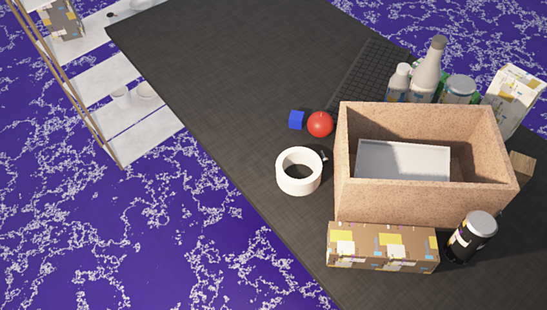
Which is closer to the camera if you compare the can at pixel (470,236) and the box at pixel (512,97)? can
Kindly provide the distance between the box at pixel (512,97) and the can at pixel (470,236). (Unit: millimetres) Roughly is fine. 362
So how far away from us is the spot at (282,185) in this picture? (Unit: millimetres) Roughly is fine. 865
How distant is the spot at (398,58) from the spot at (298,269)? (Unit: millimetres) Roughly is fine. 858
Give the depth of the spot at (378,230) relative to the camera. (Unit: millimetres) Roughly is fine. 748
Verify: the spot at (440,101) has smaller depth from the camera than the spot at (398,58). yes
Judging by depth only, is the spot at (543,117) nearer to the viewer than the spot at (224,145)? no
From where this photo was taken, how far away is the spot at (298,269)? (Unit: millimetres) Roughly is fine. 1503
